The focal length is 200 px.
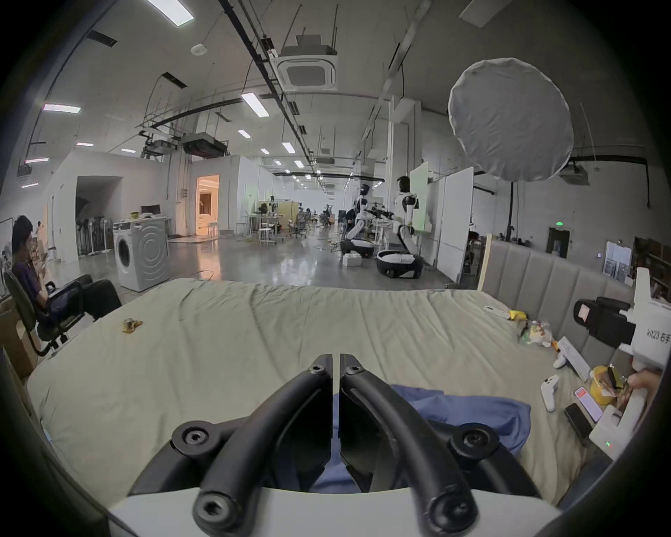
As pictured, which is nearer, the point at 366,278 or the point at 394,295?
the point at 394,295

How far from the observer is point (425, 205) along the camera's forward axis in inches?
136.05

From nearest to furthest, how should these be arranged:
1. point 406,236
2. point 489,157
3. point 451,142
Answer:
point 489,157 → point 406,236 → point 451,142

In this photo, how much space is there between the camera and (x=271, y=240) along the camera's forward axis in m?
5.351

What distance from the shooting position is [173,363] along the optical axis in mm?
373

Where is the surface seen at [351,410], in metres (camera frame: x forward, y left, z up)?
(0.076, -0.007, -0.064)

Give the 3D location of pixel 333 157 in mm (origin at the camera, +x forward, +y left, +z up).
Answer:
(7155, 72, 4486)

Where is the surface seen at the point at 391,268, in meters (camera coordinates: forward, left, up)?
(2.809, -0.814, 0.020)

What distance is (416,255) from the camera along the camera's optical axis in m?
2.862

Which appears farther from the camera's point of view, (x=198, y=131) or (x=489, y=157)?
(x=198, y=131)

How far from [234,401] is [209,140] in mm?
7318

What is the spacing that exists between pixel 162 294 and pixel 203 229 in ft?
22.003

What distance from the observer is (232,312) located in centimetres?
69.1

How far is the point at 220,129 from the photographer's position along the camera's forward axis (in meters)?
5.138

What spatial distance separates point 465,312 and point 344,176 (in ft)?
23.189

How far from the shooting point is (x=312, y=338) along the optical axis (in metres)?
0.594

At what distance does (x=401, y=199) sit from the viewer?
2.671m

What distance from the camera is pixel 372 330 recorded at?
0.660 meters

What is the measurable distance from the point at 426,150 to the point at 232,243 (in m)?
7.046

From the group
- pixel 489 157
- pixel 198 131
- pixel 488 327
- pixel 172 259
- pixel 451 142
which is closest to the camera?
pixel 488 327

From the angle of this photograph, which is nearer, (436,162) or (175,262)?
(175,262)

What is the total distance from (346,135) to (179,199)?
6.668 m

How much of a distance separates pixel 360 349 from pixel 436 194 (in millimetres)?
3809
